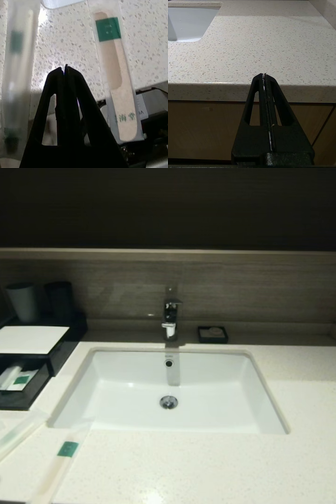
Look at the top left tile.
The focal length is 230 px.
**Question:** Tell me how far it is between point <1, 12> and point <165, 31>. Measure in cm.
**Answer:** 21

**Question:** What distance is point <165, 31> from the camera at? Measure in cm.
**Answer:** 32

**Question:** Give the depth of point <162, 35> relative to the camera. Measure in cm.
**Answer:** 32

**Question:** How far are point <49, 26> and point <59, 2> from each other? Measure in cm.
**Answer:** 4

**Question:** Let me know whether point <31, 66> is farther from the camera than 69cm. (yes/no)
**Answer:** No

